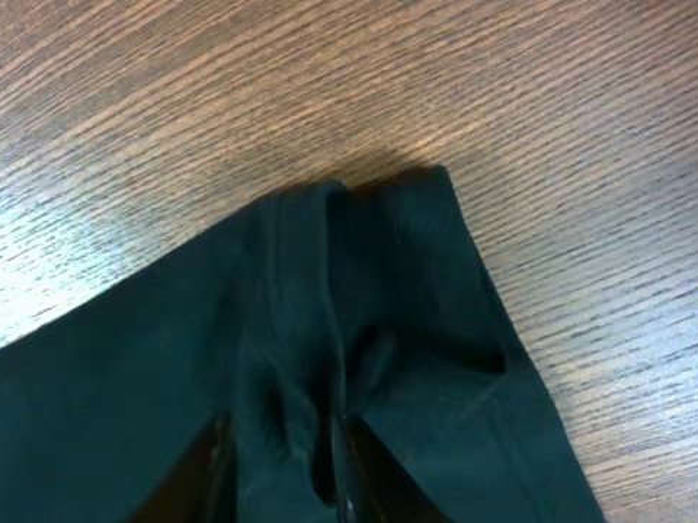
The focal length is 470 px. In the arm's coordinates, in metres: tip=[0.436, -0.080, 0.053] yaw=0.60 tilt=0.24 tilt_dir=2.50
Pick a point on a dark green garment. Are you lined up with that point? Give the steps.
Dark green garment: pixel (323, 298)
Spot straight below the gripper: (308, 339)
Offset right in the picture ≈ 0.004 m
Offset up in the picture ≈ 0.013 m
Picture right, in the arm's axes = (cos(yaw), sin(yaw)) = (cos(0.60), sin(0.60)) = (0.825, 0.565)
Picture up, in the arm's axes = (-sin(yaw), cos(yaw)) = (-0.565, 0.825)
Move = offset right × picture right + offset up × picture up = 0.004 × (0.825, 0.565) + 0.013 × (-0.565, 0.825) = (-0.004, 0.013) m
Goal = tip + move = (0.436, -0.080) + (-0.004, 0.013) = (0.432, -0.067) m
Distance to move = √((-0.004)² + 0.013²) = 0.014 m
Lined up (within 0.02 m)? 0.014 < 0.02, so yes
